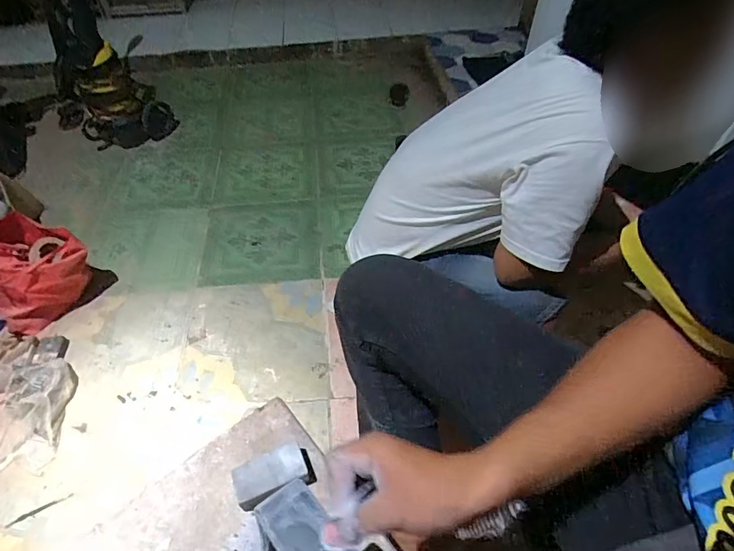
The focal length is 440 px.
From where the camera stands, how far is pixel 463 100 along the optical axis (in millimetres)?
888

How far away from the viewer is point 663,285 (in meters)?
0.355

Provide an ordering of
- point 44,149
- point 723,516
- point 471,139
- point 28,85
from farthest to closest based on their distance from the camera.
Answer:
point 28,85 > point 44,149 > point 471,139 > point 723,516

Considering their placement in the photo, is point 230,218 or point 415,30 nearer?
point 230,218

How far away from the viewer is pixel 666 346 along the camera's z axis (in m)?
0.375

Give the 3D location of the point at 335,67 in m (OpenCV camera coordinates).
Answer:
(-0.152, -0.965, 2.034)

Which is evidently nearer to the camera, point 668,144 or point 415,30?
point 668,144

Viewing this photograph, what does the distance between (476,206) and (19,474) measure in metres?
1.157

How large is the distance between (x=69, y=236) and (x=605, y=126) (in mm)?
1241

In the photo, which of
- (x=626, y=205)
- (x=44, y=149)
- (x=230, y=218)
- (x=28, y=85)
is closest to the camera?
(x=626, y=205)

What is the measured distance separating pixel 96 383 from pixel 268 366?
0.448 metres

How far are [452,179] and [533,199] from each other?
0.530 feet

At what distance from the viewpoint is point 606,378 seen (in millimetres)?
368

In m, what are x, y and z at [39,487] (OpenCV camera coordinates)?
(-0.737, 0.478, 0.929)

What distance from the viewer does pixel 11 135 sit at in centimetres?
161.9

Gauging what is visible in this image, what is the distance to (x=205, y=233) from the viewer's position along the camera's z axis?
1463 mm

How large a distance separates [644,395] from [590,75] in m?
0.521

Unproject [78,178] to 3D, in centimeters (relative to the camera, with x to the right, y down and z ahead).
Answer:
(-110.8, -37.1, 159.5)

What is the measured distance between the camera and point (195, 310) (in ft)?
4.067

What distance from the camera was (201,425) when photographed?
1035 millimetres

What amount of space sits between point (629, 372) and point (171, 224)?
57.86 inches

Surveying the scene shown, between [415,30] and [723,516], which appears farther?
[415,30]

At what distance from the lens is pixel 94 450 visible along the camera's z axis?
0.986 metres
